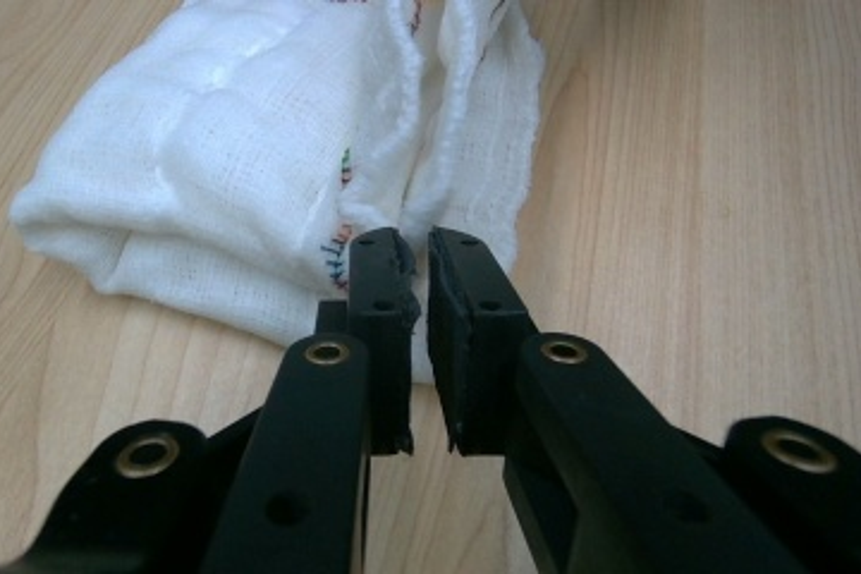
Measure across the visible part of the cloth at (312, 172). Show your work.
True size ≈ 13.3 cm
Opposite edges: (37, 172), (527, 172)
Apparent size = 527 − 37 = 490 px
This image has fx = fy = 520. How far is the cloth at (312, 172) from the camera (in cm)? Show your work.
Distance = focal length × true size ÷ apparent size = 520 × 13.3 ÷ 490 = 14.1 cm
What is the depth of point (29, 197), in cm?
13.6
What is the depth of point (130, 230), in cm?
14.3
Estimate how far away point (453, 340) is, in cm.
8.8
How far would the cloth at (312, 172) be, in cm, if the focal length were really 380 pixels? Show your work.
Distance = focal length × true size ÷ apparent size = 380 × 13.3 ÷ 490 = 10.3 cm
